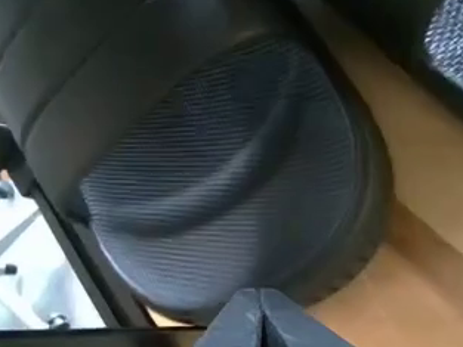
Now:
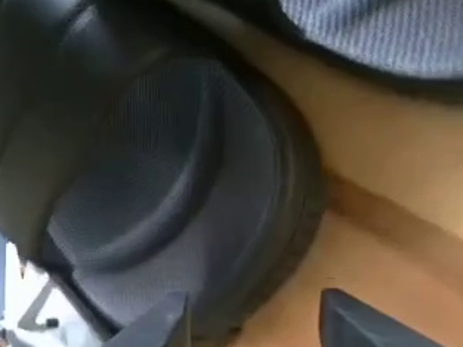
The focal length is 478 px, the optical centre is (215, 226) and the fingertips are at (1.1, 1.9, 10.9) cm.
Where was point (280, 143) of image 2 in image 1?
[363, 158]
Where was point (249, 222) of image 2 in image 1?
[316, 228]
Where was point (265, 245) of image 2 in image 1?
[326, 259]
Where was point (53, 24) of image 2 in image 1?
out of view
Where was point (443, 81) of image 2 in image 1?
out of view
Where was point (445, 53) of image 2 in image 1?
out of view
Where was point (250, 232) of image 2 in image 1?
[316, 240]
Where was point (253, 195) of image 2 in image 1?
[326, 202]
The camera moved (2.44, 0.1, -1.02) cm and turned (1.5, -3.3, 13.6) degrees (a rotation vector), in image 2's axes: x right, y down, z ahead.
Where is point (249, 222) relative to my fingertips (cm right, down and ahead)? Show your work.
Match in image 1: (316, 228)
Lens distortion: small
With the camera's turn undone = (316, 228) rotated by (-1.5, 3.3, -13.6) degrees = (344, 213)
Shift in x = 344 - 249 = 95 px
Pixels from centre = 344 - 215 = 129 px
Depth = (focal length × move right - pixels from centre × move ahead) / shift = (478 × 2.44 - 129 × (-1.02)) / 95 = (1166.32 - (-131.58)) / 95 = 1297.9 / 95 = 13.7 cm
Right of the camera = (x - centre x) × depth / focal length = (249 - 215) × 13.7 / 478 = 1.0 cm
Down from the camera = (y - centre y) × depth / focal length = (222 - 226) × 13.7 / 478 = -0.1 cm
From the fingertips = (right, down, depth) - fingertips = (1.0, -0.1, 13.7) - (1.1, 1.9, 10.9) = (-0.1, -2.0, 2.8) cm
Between the fingers? no
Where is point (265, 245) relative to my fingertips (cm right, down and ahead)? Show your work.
Match in image 1: (326, 259)
Lens distortion: small
With the camera's turn undone = (326, 259) rotated by (-1.5, 3.3, -13.6) degrees = (362, 241)
Shift in x = 362 - 265 = 97 px
Pixels from centre = 362 - 215 = 147 px
Depth = (focal length × move right - pixels from centre × move ahead) / shift = (478 × 2.44 - 147 × (-1.02)) / 97 = (1166.32 - (-149.94)) / 97 = 1316.26 / 97 = 13.6 cm
Right of the camera = (x - centre x) × depth / focal length = (265 - 215) × 13.6 / 478 = 1.4 cm
Down from the camera = (y - centre y) × depth / focal length = (245 - 226) × 13.6 / 478 = 0.5 cm
From the fingertips = (right, down, depth) - fingertips = (1.4, 0.5, 13.6) - (1.1, 1.9, 10.9) = (0.3, -1.4, 2.7) cm
Between the fingers? no
